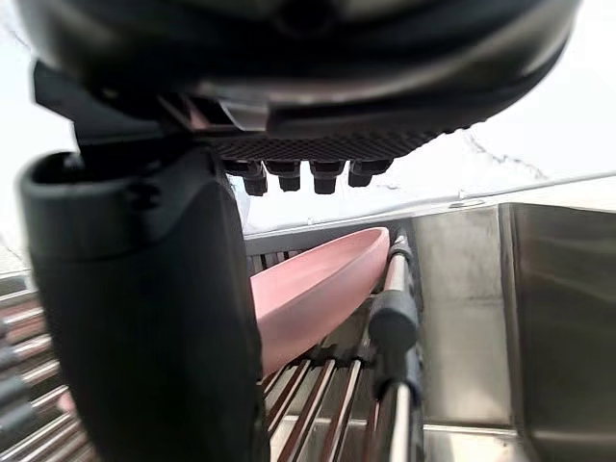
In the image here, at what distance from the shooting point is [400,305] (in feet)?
0.251

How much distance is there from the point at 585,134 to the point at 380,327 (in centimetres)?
39.8

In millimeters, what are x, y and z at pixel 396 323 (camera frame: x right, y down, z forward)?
(21, 22, 73)

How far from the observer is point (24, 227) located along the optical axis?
0.137 feet

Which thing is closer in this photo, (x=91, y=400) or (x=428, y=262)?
(x=91, y=400)

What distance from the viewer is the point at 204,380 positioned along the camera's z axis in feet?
0.179

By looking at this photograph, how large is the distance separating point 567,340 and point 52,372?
1.103ft

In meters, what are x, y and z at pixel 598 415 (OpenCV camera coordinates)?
(0.166, 0.103, 0.162)

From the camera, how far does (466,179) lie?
0.355 m

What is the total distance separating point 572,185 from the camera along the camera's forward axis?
0.321 m

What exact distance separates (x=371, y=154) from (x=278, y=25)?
0.150 ft

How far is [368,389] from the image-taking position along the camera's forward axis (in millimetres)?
118

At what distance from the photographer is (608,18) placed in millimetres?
294

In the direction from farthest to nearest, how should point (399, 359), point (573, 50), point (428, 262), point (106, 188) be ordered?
point (573, 50), point (428, 262), point (399, 359), point (106, 188)

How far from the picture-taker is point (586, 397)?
0.167 meters

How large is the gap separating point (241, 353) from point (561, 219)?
0.187m

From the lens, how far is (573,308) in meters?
0.164

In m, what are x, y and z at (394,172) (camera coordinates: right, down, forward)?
(0.109, -0.085, 0.381)

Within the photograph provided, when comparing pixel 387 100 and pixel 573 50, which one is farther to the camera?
pixel 573 50

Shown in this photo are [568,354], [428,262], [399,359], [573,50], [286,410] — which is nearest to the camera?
[399,359]

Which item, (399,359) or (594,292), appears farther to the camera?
(594,292)

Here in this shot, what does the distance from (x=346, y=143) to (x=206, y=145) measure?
0.106 feet

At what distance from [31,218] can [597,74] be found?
0.473 m
